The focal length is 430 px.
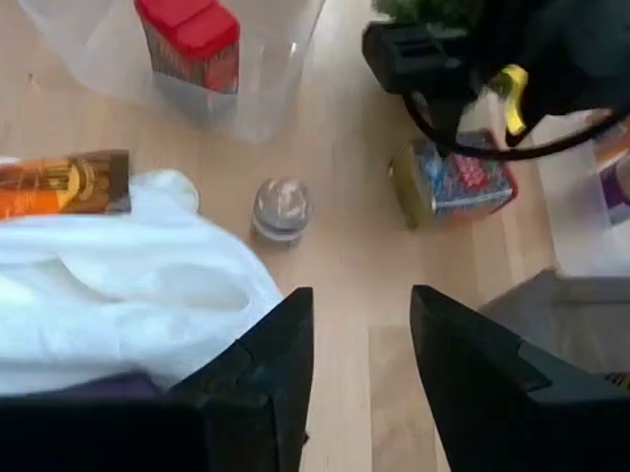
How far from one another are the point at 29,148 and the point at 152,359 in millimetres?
210

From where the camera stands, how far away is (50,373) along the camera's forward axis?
0.216m

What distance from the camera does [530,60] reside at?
0.769ft

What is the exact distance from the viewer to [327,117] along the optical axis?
1.258ft

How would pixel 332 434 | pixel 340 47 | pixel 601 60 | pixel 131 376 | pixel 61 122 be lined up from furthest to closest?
pixel 340 47 → pixel 61 122 → pixel 332 434 → pixel 131 376 → pixel 601 60

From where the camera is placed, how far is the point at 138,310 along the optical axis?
0.231m

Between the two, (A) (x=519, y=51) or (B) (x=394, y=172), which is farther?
(B) (x=394, y=172)

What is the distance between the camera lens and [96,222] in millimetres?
262

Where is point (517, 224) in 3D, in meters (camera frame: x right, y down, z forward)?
(0.182, -0.010, 0.379)

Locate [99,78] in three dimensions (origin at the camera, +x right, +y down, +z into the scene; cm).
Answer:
(-18.0, -13.2, 35.2)

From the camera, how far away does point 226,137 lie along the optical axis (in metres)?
0.357

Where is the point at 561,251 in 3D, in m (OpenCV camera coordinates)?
(0.215, 0.013, 0.369)

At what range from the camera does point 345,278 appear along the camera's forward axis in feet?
1.093

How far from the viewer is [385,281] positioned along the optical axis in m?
0.338

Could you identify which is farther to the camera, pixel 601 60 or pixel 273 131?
pixel 273 131

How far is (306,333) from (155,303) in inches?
7.12

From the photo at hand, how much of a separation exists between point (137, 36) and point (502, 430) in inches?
16.31

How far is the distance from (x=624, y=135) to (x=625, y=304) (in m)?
0.147

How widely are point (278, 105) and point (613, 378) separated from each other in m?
0.345

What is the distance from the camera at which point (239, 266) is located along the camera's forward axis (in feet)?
0.949

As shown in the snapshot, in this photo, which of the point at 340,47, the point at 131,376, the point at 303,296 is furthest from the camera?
the point at 340,47

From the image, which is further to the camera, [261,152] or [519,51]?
[261,152]

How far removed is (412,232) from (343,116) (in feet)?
0.407
